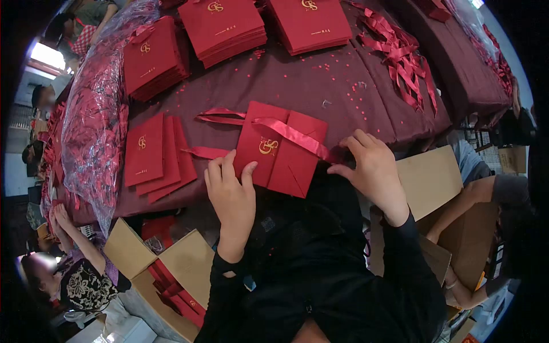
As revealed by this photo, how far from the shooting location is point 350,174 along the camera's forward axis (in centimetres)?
25.5

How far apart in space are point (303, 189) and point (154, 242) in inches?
60.40

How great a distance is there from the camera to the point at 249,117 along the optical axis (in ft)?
0.936

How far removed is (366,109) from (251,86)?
22.5cm

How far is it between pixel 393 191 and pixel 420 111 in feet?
0.726

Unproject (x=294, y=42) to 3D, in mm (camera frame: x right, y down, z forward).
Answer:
(37, -242, 260)

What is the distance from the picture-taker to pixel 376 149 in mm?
220

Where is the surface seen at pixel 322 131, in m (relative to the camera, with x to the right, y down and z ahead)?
(0.084, -0.071, 0.292)

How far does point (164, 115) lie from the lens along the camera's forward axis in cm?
30.6

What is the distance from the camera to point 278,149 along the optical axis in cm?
29.6

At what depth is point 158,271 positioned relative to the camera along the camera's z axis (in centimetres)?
56.9

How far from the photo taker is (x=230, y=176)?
0.830 feet

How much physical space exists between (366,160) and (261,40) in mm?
296

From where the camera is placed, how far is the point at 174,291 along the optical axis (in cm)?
53.7

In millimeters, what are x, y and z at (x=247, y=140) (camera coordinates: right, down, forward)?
(-45, -55, 296)

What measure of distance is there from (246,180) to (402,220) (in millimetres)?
273

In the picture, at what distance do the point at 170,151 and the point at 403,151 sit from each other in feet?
2.111

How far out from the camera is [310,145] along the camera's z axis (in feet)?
0.953
